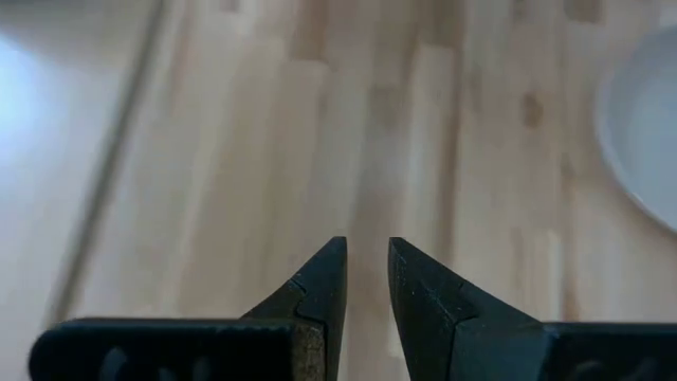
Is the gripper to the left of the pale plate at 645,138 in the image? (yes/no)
Yes
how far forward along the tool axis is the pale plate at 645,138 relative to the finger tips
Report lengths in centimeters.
20.6 centimeters
